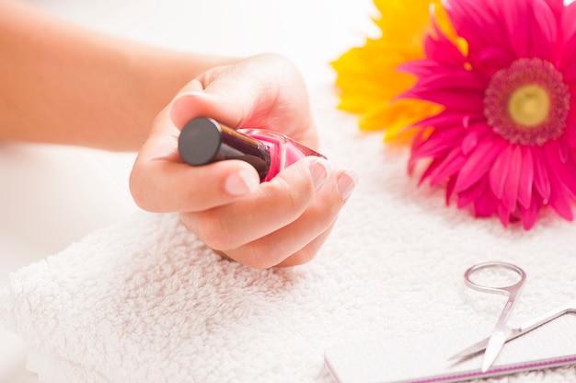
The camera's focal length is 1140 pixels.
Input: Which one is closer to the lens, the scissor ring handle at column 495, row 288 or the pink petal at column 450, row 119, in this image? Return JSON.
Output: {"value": "scissor ring handle"}
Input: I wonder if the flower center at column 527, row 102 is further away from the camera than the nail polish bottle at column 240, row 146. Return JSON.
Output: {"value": true}
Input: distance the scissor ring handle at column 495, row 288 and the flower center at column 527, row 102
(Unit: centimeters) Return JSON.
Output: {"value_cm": 11.3}
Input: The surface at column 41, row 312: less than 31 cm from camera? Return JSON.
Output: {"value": false}
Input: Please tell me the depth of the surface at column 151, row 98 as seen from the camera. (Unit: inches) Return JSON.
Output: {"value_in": 23.5}
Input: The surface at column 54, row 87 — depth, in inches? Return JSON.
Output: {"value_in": 24.3}
